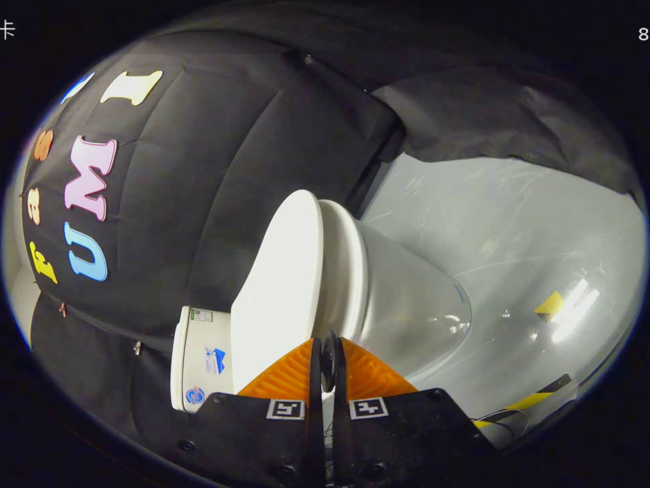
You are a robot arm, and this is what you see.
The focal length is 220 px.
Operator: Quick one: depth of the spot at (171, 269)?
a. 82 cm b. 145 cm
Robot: a
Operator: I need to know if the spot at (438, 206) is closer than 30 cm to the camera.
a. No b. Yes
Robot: a
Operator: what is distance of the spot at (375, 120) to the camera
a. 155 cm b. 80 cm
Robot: b
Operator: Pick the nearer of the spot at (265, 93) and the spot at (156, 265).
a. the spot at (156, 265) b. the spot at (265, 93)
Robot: b
